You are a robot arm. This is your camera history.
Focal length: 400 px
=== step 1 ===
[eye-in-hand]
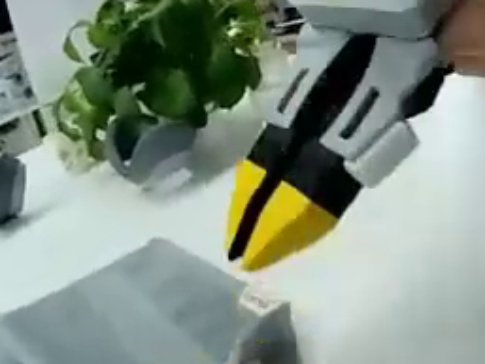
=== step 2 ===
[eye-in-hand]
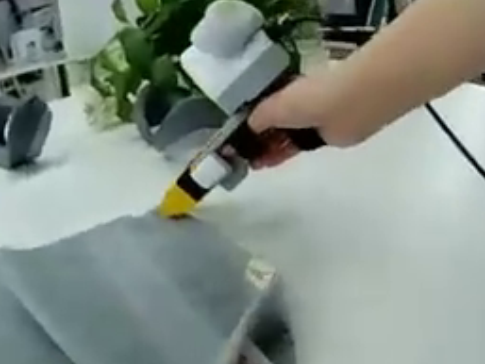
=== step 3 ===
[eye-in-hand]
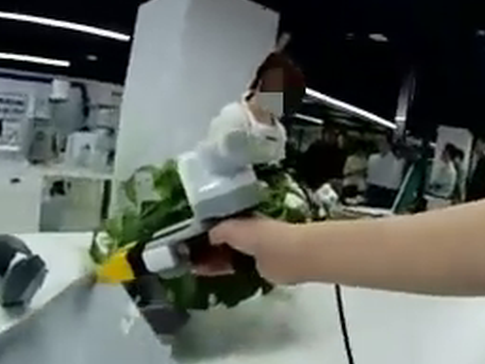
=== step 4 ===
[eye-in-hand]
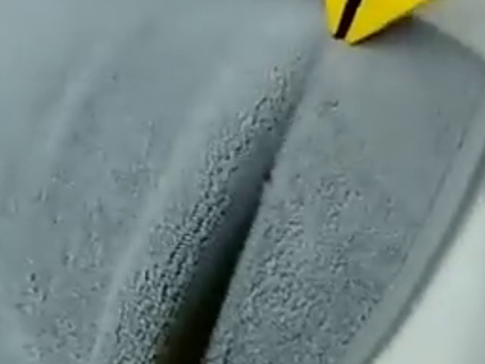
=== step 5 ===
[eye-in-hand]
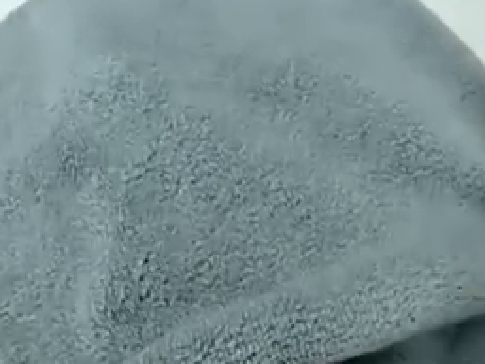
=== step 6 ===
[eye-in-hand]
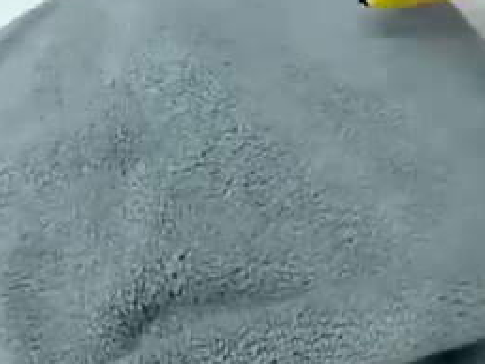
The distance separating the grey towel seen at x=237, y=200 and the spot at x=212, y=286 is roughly 0.032 m.
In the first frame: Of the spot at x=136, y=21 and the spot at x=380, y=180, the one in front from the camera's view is the spot at x=380, y=180.
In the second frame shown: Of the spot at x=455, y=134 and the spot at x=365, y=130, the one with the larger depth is the spot at x=455, y=134.
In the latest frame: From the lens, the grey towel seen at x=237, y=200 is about 0.139 m away.
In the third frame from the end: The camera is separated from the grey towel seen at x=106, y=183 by 0.145 m.
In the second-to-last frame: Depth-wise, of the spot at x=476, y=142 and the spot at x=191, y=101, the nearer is the spot at x=476, y=142.
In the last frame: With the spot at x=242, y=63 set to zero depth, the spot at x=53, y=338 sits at -0.046 m.
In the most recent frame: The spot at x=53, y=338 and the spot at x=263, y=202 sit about 0.091 m from each other.
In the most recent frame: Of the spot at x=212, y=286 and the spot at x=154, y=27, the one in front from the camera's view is the spot at x=212, y=286.
